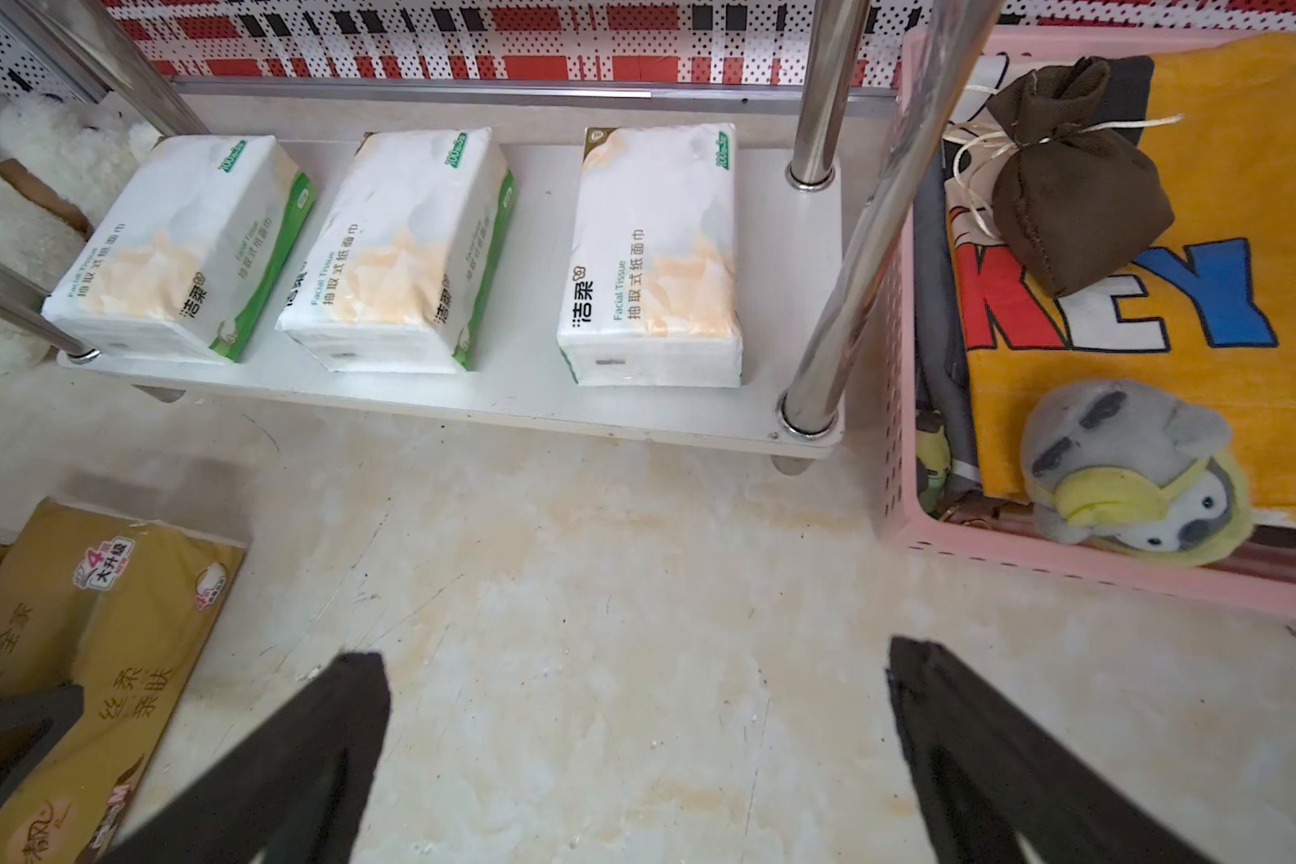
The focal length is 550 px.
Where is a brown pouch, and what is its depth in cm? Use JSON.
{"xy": [1076, 187], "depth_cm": 28.3}
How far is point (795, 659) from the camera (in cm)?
30.0
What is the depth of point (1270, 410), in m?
0.254
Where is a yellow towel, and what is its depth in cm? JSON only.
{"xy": [1245, 406], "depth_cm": 25.7}
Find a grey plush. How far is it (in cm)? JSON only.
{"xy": [1126, 456], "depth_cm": 21.7}
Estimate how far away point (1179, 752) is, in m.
0.264
